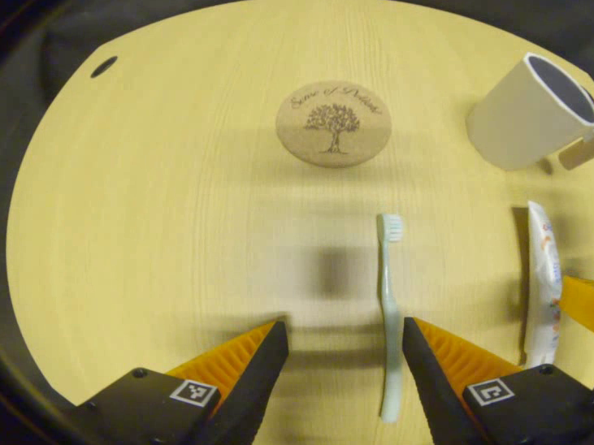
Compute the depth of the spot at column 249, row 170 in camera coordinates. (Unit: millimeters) 179 millimeters
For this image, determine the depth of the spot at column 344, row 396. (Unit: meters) 0.143 meters
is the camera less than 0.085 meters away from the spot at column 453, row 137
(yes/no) no
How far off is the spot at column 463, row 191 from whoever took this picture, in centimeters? 16.5 centimeters
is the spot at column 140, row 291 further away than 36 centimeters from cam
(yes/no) no
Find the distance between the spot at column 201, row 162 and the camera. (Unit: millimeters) 184 millimeters
